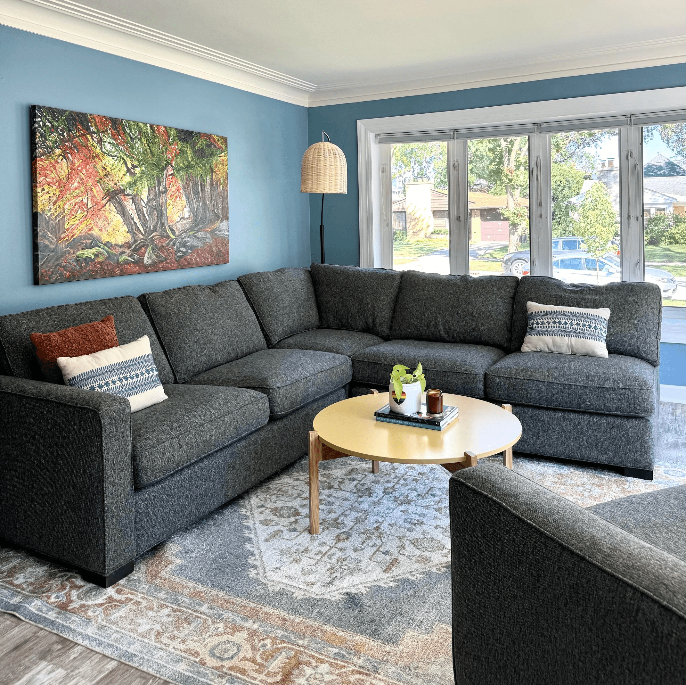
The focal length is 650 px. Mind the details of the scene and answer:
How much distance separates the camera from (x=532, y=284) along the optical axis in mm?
4082

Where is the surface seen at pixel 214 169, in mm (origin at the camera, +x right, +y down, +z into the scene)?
(-858, -1150, 4355)

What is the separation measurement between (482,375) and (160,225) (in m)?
2.09

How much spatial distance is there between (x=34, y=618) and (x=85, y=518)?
34 cm

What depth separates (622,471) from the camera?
332 centimetres

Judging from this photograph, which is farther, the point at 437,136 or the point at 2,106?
the point at 437,136

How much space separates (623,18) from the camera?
355 centimetres

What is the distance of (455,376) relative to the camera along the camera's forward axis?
143 inches

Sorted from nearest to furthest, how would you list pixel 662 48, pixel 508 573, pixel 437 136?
pixel 508 573 → pixel 662 48 → pixel 437 136

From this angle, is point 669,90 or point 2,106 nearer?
point 2,106

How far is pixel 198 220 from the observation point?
424cm

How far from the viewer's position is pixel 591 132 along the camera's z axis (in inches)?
179

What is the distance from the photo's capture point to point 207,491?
2.80 metres

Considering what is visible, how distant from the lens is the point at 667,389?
14.7 ft

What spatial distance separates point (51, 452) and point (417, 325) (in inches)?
101

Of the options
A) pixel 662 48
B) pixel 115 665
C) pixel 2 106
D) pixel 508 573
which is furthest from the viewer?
pixel 662 48

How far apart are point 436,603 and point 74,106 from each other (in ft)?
9.63

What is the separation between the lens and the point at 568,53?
425 cm

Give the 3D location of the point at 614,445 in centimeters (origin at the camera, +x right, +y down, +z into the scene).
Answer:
(136, 51, 327)

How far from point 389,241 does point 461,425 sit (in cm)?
282

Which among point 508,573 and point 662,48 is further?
point 662,48

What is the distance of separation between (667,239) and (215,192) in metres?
3.06

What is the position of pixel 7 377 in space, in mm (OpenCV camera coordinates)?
(-1335, 138, 2604)
